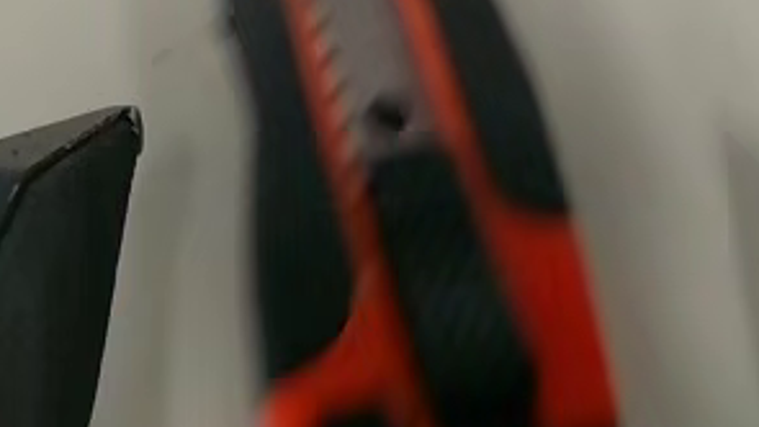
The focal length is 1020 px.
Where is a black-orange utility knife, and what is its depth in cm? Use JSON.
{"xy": [441, 405], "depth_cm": 10.0}
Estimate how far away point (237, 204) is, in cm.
12.6
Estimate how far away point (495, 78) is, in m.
0.120
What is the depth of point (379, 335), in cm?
10.5
